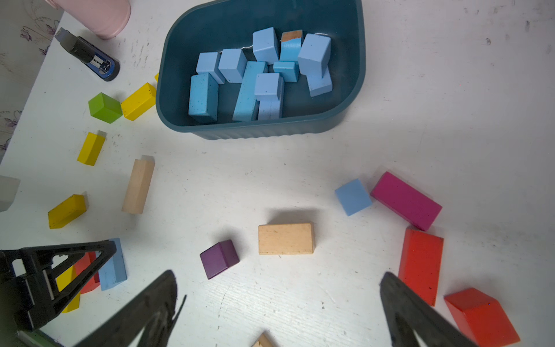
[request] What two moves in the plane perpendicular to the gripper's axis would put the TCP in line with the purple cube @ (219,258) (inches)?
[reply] Go 2.7 inches left and 3.7 inches down.
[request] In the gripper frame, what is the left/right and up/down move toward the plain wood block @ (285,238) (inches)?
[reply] Shift 0.3 inches right and 2.6 inches down.
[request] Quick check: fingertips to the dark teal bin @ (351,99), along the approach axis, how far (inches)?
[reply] 5.2 inches or so.
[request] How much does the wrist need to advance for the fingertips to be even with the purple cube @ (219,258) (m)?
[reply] 0.095 meters forward.
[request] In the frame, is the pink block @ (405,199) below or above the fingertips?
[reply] In the frame, the pink block @ (405,199) is above the fingertips.
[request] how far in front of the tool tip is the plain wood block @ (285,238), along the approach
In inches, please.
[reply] 3.8 inches ahead.
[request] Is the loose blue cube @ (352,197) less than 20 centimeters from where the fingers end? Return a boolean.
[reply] True
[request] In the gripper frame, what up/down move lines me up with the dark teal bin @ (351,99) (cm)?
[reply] You'd move 6.3 centimeters up.
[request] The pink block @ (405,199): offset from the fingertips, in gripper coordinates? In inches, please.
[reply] Move the gripper 5.2 inches right, 1.0 inches down and 4.3 inches forward.
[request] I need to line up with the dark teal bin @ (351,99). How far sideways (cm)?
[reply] Just about 6.8 centimeters right.
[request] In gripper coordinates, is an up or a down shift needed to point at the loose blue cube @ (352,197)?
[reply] The gripper should go down.
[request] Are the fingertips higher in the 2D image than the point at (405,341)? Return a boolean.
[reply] True.
